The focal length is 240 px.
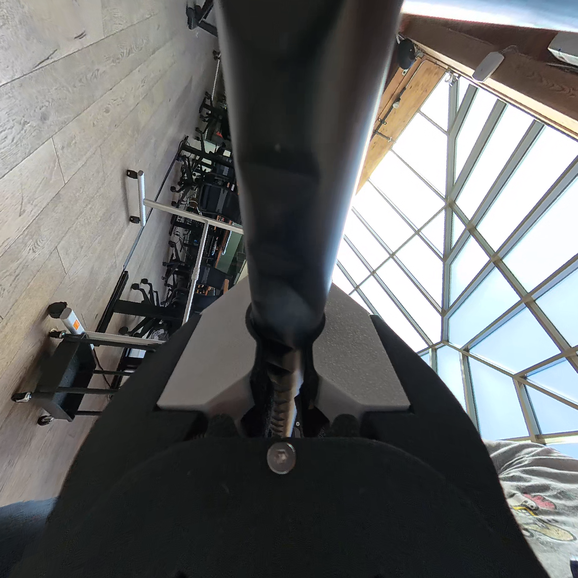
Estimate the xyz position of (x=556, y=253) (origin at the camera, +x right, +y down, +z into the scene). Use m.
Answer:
(3.561, -0.466, 3.225)

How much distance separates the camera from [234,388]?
0.224ft

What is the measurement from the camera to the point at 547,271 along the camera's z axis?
10.973 feet

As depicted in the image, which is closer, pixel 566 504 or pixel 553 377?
pixel 566 504

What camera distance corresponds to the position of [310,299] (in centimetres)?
7.1

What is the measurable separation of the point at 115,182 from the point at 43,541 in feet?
5.340

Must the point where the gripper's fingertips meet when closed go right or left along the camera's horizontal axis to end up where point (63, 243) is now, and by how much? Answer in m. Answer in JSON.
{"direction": "left", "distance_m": 0.857}

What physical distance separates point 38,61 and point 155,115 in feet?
4.311

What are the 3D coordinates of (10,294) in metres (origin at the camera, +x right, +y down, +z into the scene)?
(-0.810, 0.015, 0.707)

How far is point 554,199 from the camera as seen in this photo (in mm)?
3200

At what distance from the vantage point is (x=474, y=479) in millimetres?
50

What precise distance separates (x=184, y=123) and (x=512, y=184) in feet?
16.032

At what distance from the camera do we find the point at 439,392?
0.218 feet

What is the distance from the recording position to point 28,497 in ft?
3.605

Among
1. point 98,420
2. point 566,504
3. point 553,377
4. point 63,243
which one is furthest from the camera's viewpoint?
point 553,377

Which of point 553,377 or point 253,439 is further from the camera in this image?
point 553,377

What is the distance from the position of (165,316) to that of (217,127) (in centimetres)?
457.7

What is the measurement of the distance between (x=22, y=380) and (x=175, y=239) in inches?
152.06

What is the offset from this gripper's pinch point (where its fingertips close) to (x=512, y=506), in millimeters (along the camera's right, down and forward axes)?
(228, 236, 94)

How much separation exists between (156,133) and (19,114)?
1.548m

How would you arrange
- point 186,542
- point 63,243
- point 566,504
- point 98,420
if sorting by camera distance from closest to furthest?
point 186,542 → point 98,420 → point 566,504 → point 63,243

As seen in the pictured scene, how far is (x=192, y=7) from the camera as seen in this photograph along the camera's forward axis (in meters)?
2.046

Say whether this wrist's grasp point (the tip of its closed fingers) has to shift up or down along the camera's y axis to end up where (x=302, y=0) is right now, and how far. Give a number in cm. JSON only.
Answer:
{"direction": "up", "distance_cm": 2.4}

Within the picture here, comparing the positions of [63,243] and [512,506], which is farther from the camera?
[63,243]

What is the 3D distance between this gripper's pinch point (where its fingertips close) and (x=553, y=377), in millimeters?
5048

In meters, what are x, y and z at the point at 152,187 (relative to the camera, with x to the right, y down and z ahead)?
(-1.183, -0.880, 2.101)

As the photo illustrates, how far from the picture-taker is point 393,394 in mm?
66
